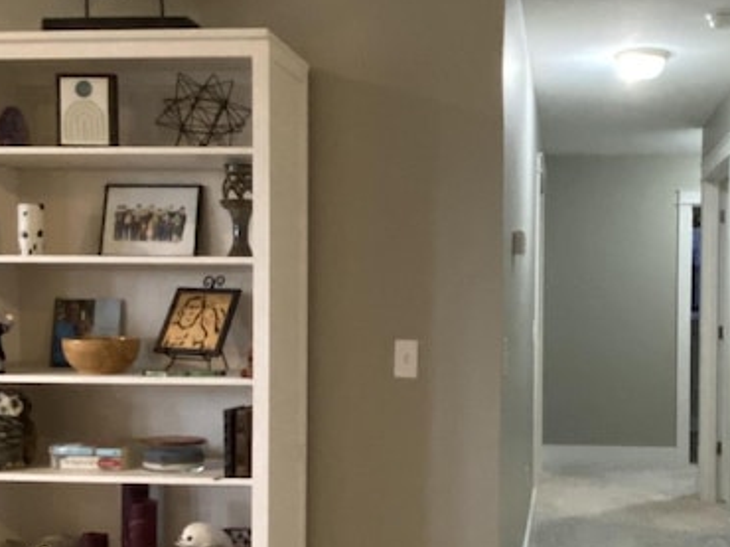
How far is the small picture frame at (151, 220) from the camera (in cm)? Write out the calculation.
Endpoints: (102, 220), (199, 220)
Actual span ~ 27.5 cm
Span in the image = 199 - 102 = 97 px
Focal length ~ 930 px
Depth = focal length * actual span / span in the image = 930 * 27.5 / 97 = 263.7 cm
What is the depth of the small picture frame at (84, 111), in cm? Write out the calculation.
Endpoints: (87, 74), (87, 148)
Actual span ~ 19.3 cm
Span in the image = 148 - 74 = 74 px
Depth = focal length * actual span / span in the image = 930 * 19.3 / 74 = 242.6 cm
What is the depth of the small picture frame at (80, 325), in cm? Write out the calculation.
Endpoints: (51, 328), (125, 328)
Actual span ~ 21.1 cm
Span in the image = 125 - 51 = 74 px
Depth = focal length * actual span / span in the image = 930 * 21.1 / 74 = 265.2 cm
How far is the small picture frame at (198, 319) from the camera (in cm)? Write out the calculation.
Endpoints: (156, 353), (240, 290)
Actual span ~ 29.1 cm
Span in the image = sqrt((240 - 156)**2 + (353 - 290)**2) = 105 px
Depth = focal length * actual span / span in the image = 930 * 29.1 / 105 = 257.7 cm
